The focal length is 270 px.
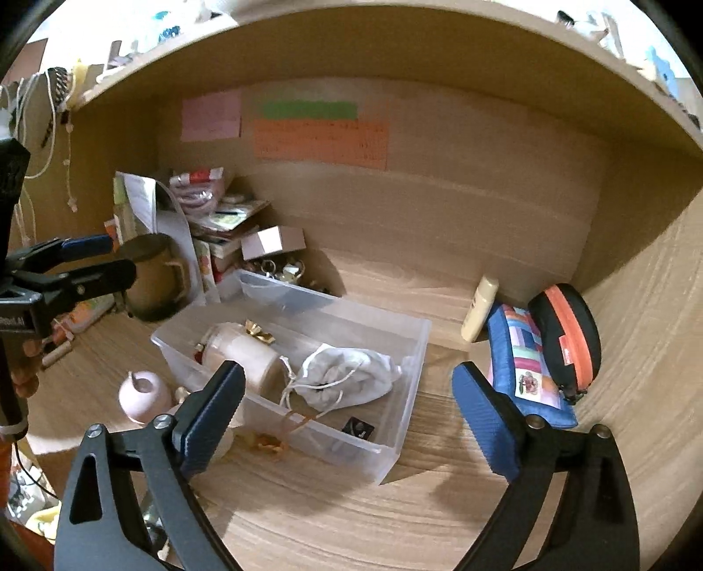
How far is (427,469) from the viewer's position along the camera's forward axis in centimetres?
21.1

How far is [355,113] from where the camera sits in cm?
30.4

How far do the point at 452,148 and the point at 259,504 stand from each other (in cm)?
43.7

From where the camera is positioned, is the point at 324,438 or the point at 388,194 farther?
the point at 388,194

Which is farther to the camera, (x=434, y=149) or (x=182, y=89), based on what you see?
(x=182, y=89)

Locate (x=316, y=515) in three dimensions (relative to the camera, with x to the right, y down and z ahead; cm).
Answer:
(-2.6, 18.7, 16.8)

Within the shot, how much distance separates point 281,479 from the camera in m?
0.195

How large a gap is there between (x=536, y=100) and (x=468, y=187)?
0.509ft

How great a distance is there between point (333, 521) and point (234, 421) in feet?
0.457

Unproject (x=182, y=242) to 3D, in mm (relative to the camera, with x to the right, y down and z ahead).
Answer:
(-236, -71, 333)

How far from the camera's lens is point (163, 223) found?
328 millimetres

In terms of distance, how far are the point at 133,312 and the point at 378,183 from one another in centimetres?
42.9

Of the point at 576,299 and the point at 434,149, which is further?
the point at 434,149

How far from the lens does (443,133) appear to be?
0.286 metres

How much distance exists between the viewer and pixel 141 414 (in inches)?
7.34

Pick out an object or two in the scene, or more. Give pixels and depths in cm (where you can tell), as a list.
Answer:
- small dark packet (359, 428): 23.7 cm
- lidded mug (150, 277): 30.3 cm
- cream bottle (480, 314): 34.1 cm
- white drawstring bag (347, 380): 24.2 cm
- blue pencil case (525, 365): 24.7 cm
- clear plastic bin (409, 395)

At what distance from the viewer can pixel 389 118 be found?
297 millimetres

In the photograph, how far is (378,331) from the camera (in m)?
0.312
